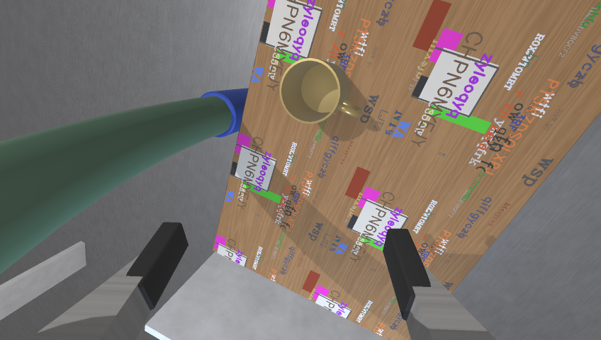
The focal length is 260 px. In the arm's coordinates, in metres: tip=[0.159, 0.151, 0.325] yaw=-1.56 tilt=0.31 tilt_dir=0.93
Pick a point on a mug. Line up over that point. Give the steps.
Mug: at (315, 91)
Spot straight below the gripper: (360, 111)
Offset right in the picture ≈ -0.081 m
Offset up in the picture ≈ 0.032 m
Picture right, in the arm's axes = (cos(yaw), sin(yaw)) = (cos(-1.56), sin(-1.56)) = (0.011, -1.000)
Picture up, in the arm's axes = (-sin(yaw), cos(yaw)) = (1.000, 0.011)
Move = offset right × picture right + offset up × picture up = -0.081 × (0.011, -1.000) + 0.032 × (1.000, 0.011) = (0.031, 0.081) m
Target = tip + move = (0.159, 0.151) + (0.031, 0.081) = (0.190, 0.232) m
Distance to move = √(0.031² + 0.081²) = 0.087 m
Lined up before moving (within 0.02 m)? 0.087 ≥ 0.02, so no
